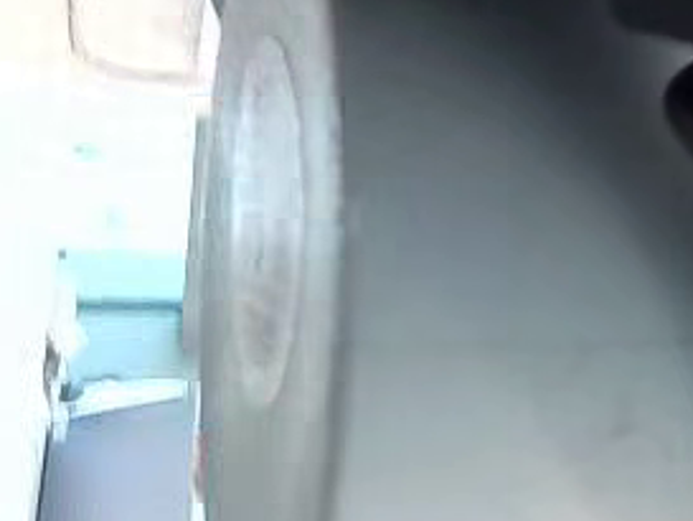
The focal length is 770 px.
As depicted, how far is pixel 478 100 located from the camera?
70mm

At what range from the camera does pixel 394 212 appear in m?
0.067

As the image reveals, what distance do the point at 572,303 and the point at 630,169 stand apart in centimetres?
1.4

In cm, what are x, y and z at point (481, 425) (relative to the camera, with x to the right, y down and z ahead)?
(1.2, 1.4, 6.8)

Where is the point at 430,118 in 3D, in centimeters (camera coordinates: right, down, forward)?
(0.7, -1.3, 6.9)

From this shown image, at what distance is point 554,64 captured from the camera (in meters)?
0.072

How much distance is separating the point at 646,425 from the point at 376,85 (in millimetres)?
40

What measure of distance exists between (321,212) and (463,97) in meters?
0.016

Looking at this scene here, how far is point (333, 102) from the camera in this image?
0.068 metres

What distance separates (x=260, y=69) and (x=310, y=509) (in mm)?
47

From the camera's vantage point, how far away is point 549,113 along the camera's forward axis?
2.77 inches

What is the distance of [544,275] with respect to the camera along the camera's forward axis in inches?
2.67

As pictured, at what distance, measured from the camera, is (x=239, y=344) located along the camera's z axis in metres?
0.096

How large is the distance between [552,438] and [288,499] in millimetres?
25

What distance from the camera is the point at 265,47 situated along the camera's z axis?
3.46 inches

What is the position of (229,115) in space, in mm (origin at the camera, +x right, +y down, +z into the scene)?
(-15, -19, 105)

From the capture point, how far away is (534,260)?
68 millimetres
